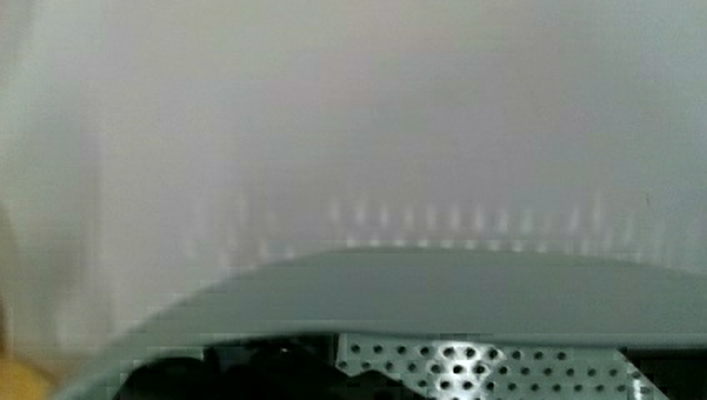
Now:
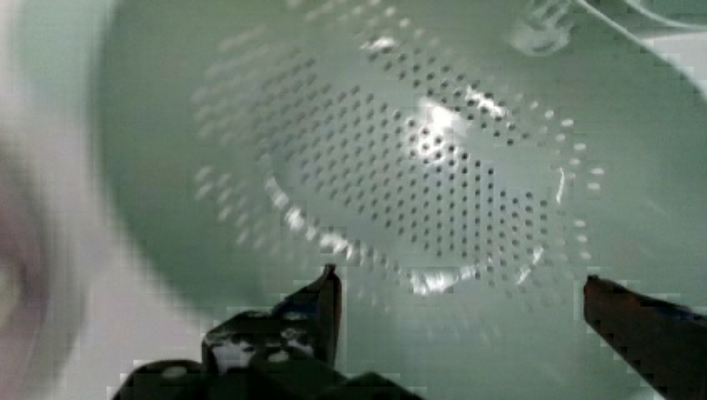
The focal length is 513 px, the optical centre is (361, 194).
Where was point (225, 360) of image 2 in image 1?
on the gripper
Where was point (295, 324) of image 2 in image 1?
on the gripper
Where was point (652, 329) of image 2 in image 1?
on the gripper
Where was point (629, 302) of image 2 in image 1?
moved
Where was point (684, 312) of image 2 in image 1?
on the gripper
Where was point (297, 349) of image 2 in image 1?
on the gripper
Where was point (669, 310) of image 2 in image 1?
on the gripper
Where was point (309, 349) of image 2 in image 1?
on the gripper
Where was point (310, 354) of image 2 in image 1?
on the gripper
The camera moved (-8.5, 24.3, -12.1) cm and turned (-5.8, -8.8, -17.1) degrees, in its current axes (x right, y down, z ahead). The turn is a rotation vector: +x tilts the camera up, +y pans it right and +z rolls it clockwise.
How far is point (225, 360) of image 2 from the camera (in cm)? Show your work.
Match in image 1: it moves with the camera, so can't triangulate
Estimated depth ≈ 10.2 cm
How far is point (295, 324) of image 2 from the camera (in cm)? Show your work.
Match in image 1: it moves with the camera, so can't triangulate
Estimated depth ≈ 11.8 cm
